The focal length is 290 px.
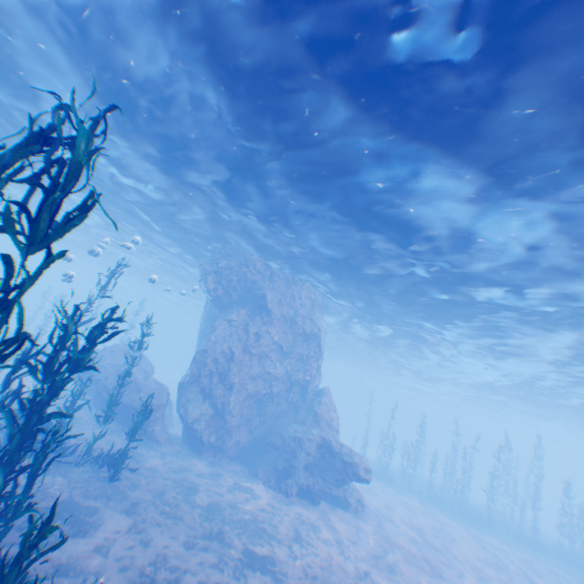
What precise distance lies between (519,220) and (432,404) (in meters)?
66.4

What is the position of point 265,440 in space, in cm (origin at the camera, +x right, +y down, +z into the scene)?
(-161, 885, 1742)

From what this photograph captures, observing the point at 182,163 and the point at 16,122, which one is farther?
the point at 16,122

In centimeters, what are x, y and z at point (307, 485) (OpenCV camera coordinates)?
(77, 995, 1498)

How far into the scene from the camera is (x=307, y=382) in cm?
1997

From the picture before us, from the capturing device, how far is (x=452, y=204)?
10.6 m

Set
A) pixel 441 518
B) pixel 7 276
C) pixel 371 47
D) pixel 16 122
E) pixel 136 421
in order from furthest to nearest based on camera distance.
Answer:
pixel 441 518
pixel 16 122
pixel 136 421
pixel 371 47
pixel 7 276

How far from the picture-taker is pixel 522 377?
2611 centimetres

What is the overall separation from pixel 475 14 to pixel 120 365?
69.0 ft

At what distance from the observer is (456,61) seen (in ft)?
22.0

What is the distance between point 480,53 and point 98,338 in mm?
10229

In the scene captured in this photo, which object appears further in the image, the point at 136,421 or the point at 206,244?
the point at 206,244

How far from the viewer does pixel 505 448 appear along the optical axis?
30797mm

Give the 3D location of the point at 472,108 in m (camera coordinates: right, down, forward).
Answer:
(4.61, -4.71, 7.48)

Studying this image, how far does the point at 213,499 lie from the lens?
11352mm

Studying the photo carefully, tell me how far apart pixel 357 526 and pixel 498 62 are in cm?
1802

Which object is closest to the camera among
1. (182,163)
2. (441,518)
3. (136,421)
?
(136,421)

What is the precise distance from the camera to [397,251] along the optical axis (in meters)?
14.6

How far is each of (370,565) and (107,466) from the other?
10368mm

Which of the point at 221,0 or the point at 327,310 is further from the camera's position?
the point at 327,310

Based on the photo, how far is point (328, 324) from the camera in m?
32.2

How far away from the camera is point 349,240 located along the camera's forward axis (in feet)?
49.8

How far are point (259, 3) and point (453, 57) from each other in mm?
4717
